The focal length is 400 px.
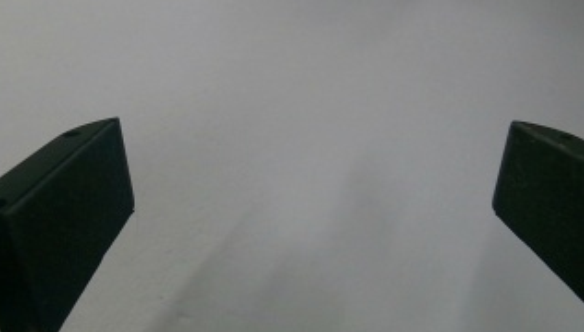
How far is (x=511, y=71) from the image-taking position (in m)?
0.199

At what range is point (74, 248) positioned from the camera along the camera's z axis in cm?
7.5

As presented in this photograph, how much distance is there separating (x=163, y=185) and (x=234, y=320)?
5.7 centimetres

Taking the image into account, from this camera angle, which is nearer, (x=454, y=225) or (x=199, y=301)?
(x=199, y=301)

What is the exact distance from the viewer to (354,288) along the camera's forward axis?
0.135m

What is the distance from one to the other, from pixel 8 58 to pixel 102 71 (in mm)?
48

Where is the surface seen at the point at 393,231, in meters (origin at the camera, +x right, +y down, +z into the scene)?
(0.037, 0.024, 0.147)

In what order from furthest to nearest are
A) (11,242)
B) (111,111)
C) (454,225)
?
1. (111,111)
2. (454,225)
3. (11,242)

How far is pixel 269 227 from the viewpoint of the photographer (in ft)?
0.476

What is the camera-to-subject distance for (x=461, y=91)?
0.189 meters

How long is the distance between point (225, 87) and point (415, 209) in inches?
3.85

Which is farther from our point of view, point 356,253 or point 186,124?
point 186,124

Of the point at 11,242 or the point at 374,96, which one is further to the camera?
the point at 374,96

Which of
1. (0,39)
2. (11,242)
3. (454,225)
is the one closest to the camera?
(11,242)

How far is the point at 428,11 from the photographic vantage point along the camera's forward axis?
0.732 ft

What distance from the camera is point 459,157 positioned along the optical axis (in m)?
0.167

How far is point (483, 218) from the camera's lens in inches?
5.99

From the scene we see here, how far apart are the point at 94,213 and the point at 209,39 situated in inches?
5.50

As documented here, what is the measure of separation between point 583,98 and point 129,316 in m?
0.216

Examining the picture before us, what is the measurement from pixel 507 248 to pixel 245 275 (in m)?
0.094

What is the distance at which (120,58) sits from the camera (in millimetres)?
190

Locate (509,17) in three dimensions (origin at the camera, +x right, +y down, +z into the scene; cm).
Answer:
(12.4, -8.5, 22.5)

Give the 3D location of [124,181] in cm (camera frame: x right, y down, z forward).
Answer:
(-4.0, 0.4, 9.5)
